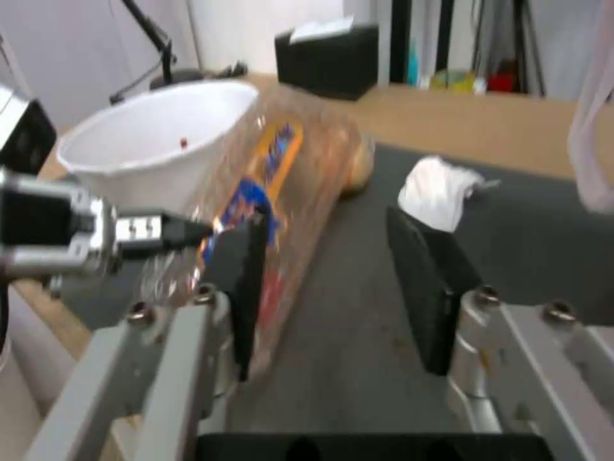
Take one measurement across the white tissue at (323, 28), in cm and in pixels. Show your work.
True size ≈ 12.7 cm
Opposite edges: (292, 34), (351, 24)
Size in pixels = √((351 − 292)² + (34 − 24)²) = 60 px
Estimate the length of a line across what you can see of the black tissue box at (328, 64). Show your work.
True size ≈ 22.0 cm
Opposite edges: (277, 68), (377, 61)
Size in pixels = √((377 − 277)² + (68 − 61)²) = 100 px
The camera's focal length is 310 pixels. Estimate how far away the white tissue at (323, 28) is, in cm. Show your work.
Distance = focal length × true size / size in pixels = 310 × 12.7 / 60 = 65.6 cm
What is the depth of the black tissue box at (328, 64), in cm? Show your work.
Distance = focal length × true size / size in pixels = 310 × 22.0 / 100 = 68.2 cm
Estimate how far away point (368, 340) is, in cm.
24.5
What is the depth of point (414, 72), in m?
0.938
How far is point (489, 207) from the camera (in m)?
0.343
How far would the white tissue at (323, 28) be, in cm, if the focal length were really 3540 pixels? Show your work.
Distance = focal length × true size / size in pixels = 3540 × 12.7 / 60 = 749.3 cm
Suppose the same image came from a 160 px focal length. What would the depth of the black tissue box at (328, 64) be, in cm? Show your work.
Distance = focal length × true size / size in pixels = 160 × 22.0 / 100 = 35.2 cm
